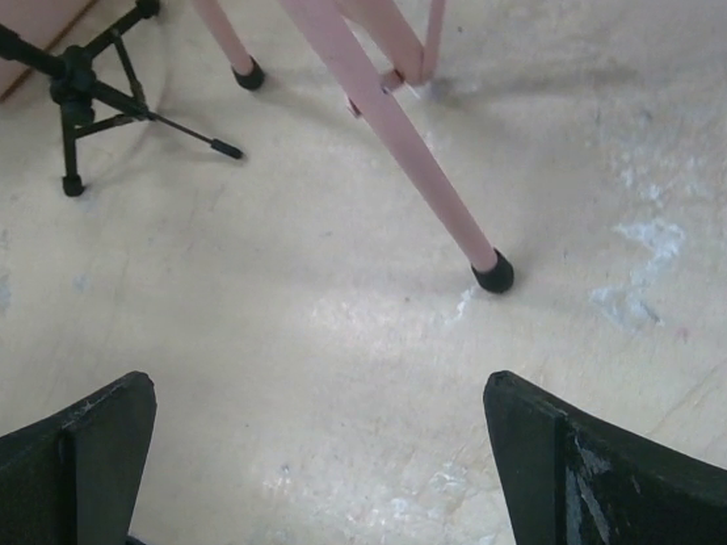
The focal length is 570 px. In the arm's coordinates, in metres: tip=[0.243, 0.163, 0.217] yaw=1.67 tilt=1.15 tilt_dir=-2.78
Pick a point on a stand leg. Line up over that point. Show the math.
Stand leg: pixel (354, 66)
Going straight down, the gripper lands at: (499, 406)
Offset right in the image ≈ -0.003 m
Offset up in the image ≈ 0.109 m
Image right, in the arm's axes = (cos(yaw), sin(yaw)) = (cos(1.67), sin(1.67)) = (-0.099, 0.995)
Image up, in the arm's axes = (-sin(yaw), cos(yaw)) = (-0.995, -0.099)
Move = offset right × image right + offset up × image up = -0.003 × (-0.099, 0.995) + 0.109 × (-0.995, -0.099) = (-0.108, -0.014) m
New position = tip + move = (0.243, 0.163) + (-0.108, -0.014) = (0.135, 0.149) m
Distance to move = √((-0.108)² + (-0.014)²) = 0.109 m
Lined up to begin with (within 0.02 m)? 0.109 ≥ 0.02, so no
